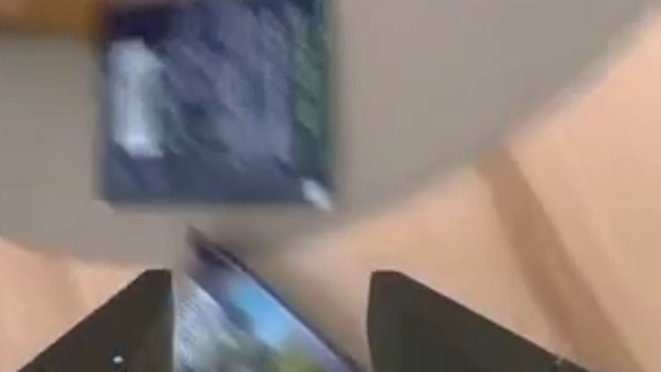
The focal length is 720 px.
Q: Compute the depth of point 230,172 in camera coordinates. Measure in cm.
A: 19.9cm
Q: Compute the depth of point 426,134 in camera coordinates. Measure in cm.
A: 19.2cm
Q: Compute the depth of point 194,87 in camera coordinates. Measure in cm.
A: 20.2cm
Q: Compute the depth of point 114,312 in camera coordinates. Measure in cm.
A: 8.4cm
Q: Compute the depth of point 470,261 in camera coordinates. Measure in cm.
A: 19.0cm
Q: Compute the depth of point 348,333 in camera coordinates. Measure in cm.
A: 19.9cm
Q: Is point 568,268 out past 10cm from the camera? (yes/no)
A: yes
